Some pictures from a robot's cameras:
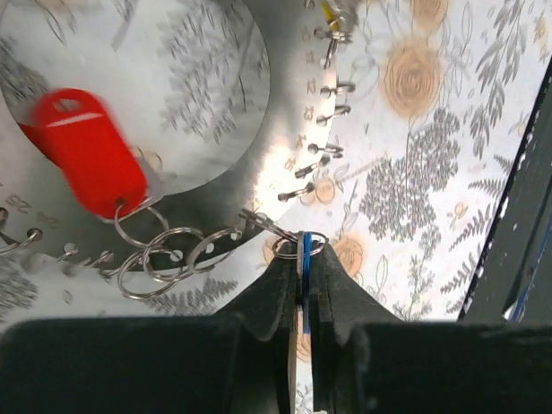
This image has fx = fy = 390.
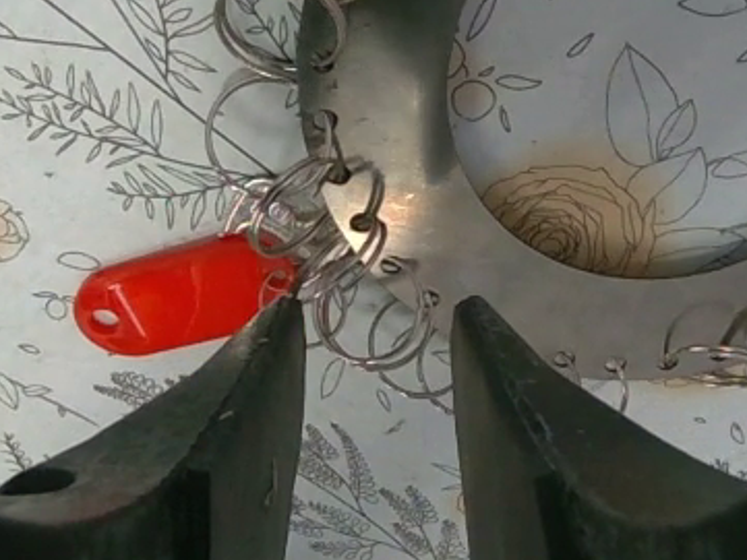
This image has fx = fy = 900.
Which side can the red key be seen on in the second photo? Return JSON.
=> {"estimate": "left"}
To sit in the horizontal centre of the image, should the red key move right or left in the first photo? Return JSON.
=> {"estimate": "right"}
